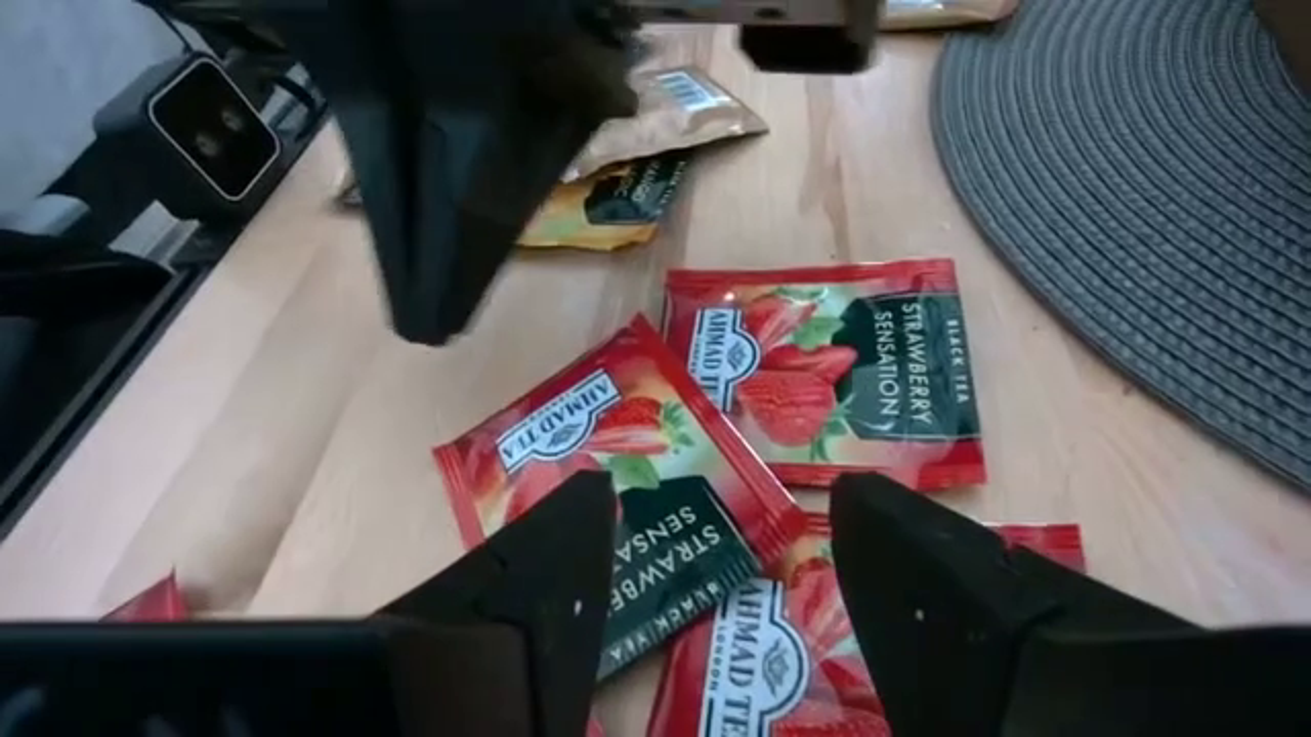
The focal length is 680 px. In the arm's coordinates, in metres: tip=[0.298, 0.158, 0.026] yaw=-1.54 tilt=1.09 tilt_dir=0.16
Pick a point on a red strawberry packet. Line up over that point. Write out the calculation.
Red strawberry packet: pixel (851, 369)
Spot straight below the gripper: (752, 561)
Gap right in the picture ≈ 0.026 m
Gap up in the picture ≈ 0.047 m
Picture right, in the arm's axes = (cos(yaw), sin(yaw)) = (cos(-1.54), sin(-1.54)) = (0.031, -1.000)
Picture up, in the arm's axes = (-sin(yaw), cos(yaw)) = (1.000, 0.031)
Move = gap right × picture right + gap up × picture up = 0.026 × (0.031, -1.000) + 0.047 × (1.000, 0.031) = (0.048, -0.025) m
Target = tip + move = (0.298, 0.158) + (0.048, -0.025) = (0.346, 0.133) m
Distance to move = √(0.048² + (-0.025)²) = 0.054 m
Already lined up (within 0.02 m)? 0.054 ≥ 0.02, so no
